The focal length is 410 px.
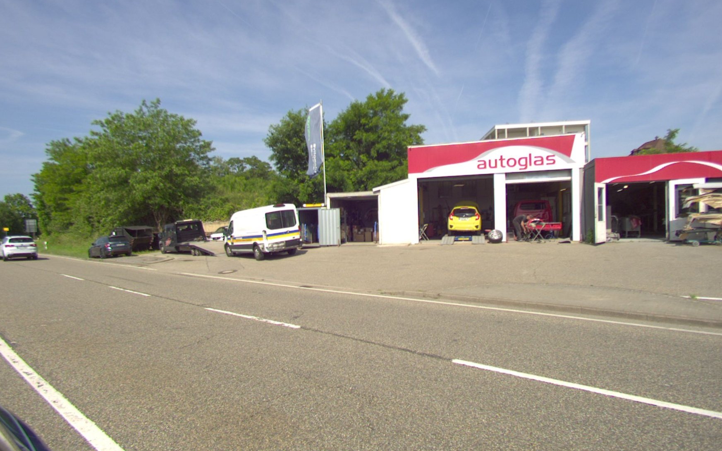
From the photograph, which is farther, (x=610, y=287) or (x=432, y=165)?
(x=432, y=165)

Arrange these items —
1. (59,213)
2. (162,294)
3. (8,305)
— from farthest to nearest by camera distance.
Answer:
(59,213) > (162,294) > (8,305)

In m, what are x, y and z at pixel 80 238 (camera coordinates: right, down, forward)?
(-28.85, 1.31, 41.65)

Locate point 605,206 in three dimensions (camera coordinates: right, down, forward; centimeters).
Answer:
(999, -73, 1715)

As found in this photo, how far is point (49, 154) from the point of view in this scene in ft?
154

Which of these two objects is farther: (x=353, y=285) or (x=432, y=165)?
(x=432, y=165)

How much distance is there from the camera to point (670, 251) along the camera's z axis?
1456cm

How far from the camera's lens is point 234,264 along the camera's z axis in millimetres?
19267

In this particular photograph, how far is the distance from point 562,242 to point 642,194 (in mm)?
13312

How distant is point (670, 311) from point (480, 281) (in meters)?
4.87

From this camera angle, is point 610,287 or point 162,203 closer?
point 610,287

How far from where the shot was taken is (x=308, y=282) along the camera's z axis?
1339 centimetres

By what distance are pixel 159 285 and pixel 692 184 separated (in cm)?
1989

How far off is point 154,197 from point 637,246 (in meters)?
34.8

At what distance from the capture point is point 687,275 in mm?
10649

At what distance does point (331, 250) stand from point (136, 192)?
19.1 metres

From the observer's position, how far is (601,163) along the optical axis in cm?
1717

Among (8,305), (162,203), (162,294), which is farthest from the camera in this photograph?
(162,203)

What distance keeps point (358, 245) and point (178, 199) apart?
892 inches

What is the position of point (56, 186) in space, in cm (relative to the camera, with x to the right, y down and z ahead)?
(-3463, -433, 4614)

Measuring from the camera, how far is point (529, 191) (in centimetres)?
2824

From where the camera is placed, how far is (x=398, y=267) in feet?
49.4

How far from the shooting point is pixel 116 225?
113 ft
